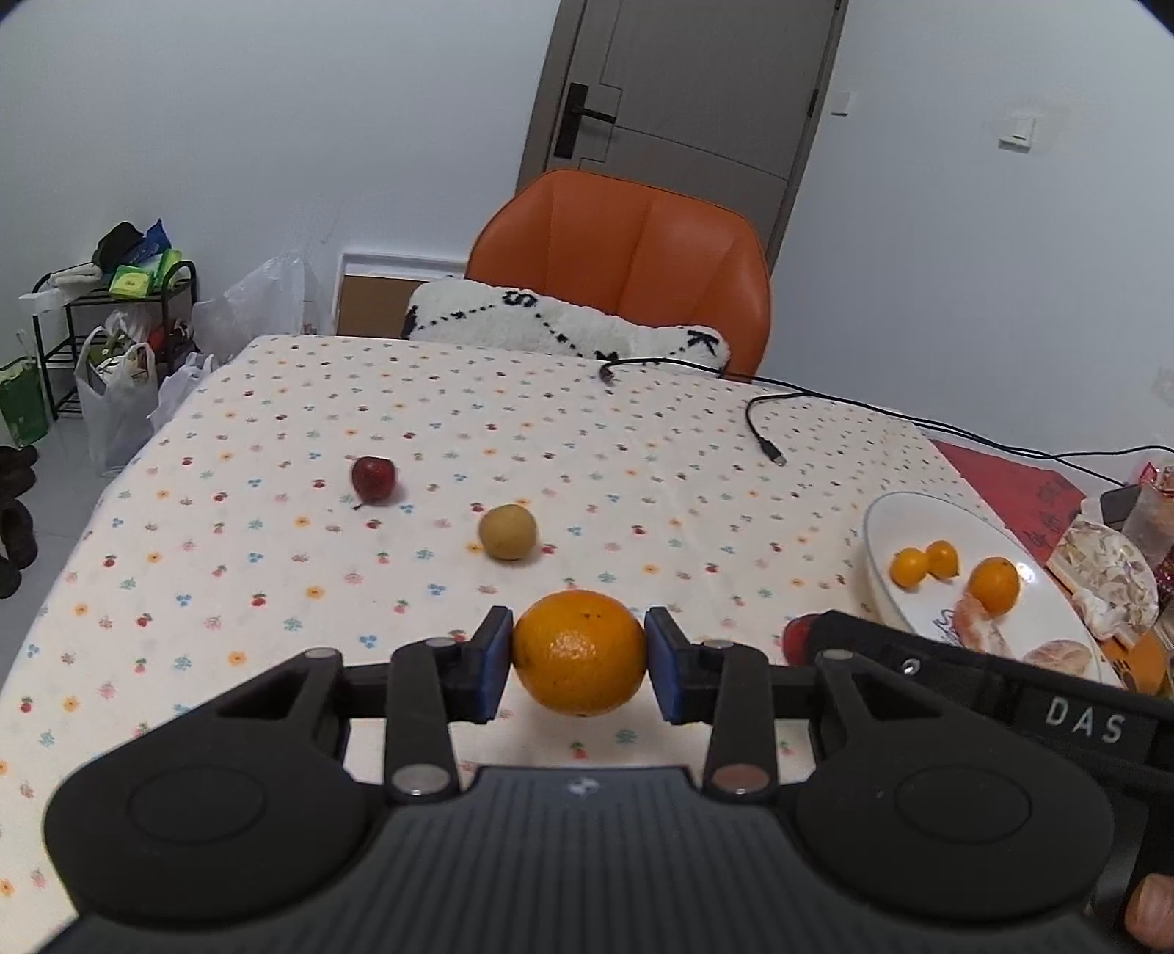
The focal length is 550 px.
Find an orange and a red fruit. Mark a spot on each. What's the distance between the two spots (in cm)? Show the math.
Orange: pixel (577, 647), depth: about 13.1 cm
Red fruit: pixel (373, 475), depth: about 25.9 cm
Difference across the image: about 11.3 cm
Depth difference = 25.9 - 13.1 = 12.8 cm
Total distance = sqrt(difference across the image^2 + depth difference^2) = sqrt(11.3^2 + 12.8^2) = 17.1 cm
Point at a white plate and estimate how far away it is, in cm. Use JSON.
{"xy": [902, 518], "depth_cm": 32.0}
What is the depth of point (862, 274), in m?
1.237
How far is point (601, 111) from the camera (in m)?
1.290
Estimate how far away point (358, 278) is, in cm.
137.9
